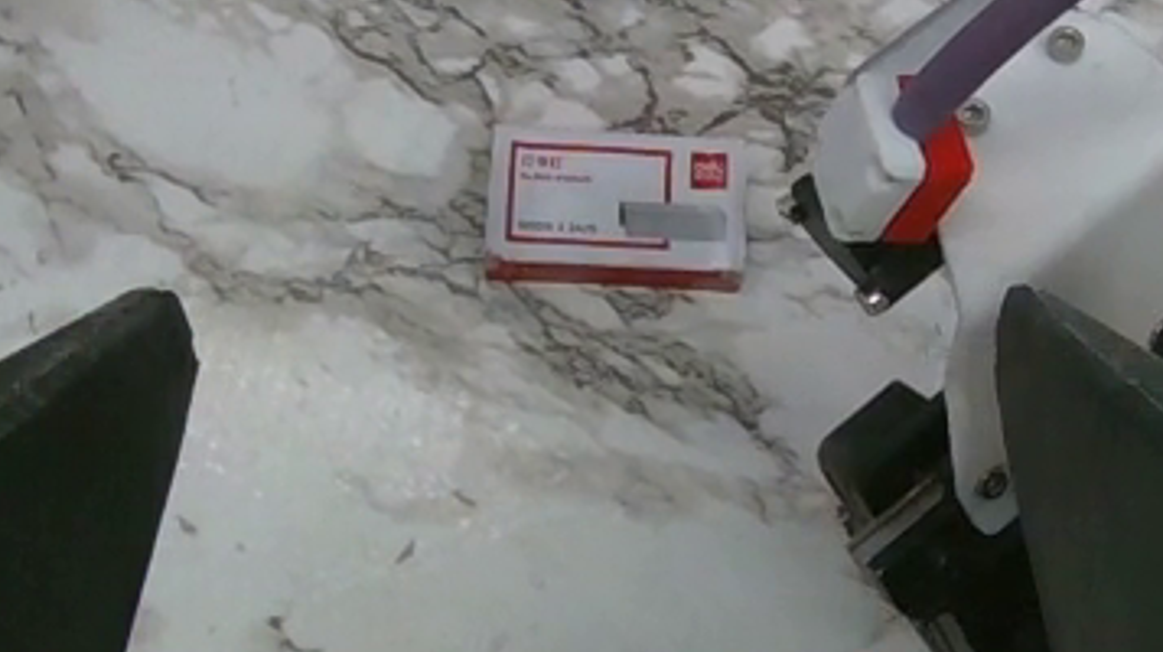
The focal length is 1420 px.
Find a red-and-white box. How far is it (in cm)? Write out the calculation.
Pixel: (610, 200)
Edge pixels: (491, 204), (745, 214)
Size in the image = √((745 - 491)² + (214 - 204)²) = 254 px
True size ≈ 6.6 cm
Depth = focal length × true size / size in the image = 1420 × 6.6 / 254 = 36.9 cm
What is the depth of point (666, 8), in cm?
40.3
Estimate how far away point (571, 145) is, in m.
0.374
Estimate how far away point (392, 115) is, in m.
0.388
